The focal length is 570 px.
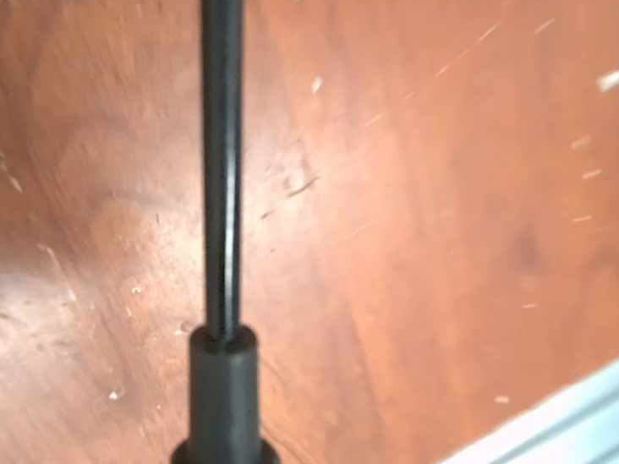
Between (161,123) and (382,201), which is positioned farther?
(382,201)

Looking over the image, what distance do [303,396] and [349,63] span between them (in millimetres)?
95

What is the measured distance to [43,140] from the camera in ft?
0.41

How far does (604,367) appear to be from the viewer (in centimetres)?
23.8

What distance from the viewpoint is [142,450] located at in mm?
162

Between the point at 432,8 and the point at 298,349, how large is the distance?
9.6 cm

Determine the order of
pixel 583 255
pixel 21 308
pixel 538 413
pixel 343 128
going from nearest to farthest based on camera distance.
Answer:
pixel 21 308
pixel 343 128
pixel 583 255
pixel 538 413

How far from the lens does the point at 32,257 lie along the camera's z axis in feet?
0.43

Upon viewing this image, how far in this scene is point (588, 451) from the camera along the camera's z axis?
25.2 centimetres

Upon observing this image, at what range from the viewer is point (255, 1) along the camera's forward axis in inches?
5.37

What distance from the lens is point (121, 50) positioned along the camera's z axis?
12.6cm

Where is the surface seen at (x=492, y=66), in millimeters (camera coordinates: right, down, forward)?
(50, -43, 171)

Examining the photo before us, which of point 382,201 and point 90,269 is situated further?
point 382,201

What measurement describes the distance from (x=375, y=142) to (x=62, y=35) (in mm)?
85

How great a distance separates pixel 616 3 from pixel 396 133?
0.249ft

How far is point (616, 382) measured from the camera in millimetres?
244

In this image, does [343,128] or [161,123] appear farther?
[343,128]

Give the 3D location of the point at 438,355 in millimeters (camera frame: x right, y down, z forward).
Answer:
(42, 40, 199)

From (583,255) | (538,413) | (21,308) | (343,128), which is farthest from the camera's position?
(538,413)

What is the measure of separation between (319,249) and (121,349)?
0.201ft

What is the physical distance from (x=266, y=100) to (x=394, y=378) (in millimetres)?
99

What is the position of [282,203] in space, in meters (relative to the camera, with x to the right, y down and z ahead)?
(-0.009, -0.007, 0.155)

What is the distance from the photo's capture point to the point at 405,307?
0.611 feet
